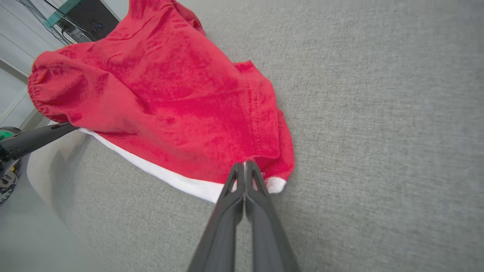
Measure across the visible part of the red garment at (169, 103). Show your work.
Physical span ≈ 13.0 cm
Opposite edges: (136, 165), (206, 37)
Span in pixels = sqrt((206 - 136)^2 + (165 - 37)^2) = 146 px
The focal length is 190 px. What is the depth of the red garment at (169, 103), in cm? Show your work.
Depth = focal length * physical span / span in pixels = 190 * 13.0 / 146 = 16.9 cm
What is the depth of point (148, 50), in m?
0.167
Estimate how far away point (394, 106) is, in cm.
10.0
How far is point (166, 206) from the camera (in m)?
0.145
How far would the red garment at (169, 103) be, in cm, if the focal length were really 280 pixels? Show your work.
Depth = focal length * physical span / span in pixels = 280 * 13.0 / 146 = 24.9 cm
